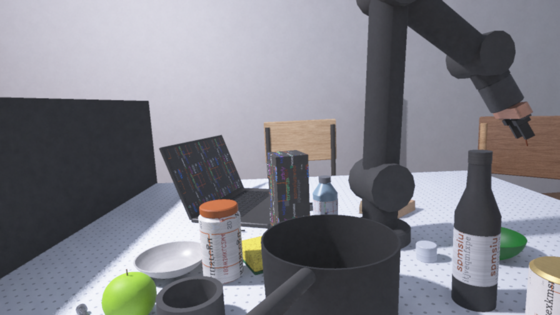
(1) The bowl near (x=169, y=259) or the bottle near (x=477, y=238): which one is farther away from the camera?
Solution: the bowl
(2) Need depth of the box near (x=288, y=185) from the camera.
Solution: about 0.690 m
(3) The pot near (x=330, y=252) — depth?
Solution: about 0.595 m
(4) From where this photo was taken, how far away is point (x=177, y=204)?
Solution: about 1.108 m
(5) Point (x=422, y=243) — depth?
Solution: about 0.652 m
(6) Which one is closer up, point (x=48, y=278) or point (x=484, y=235)?
Solution: point (x=484, y=235)
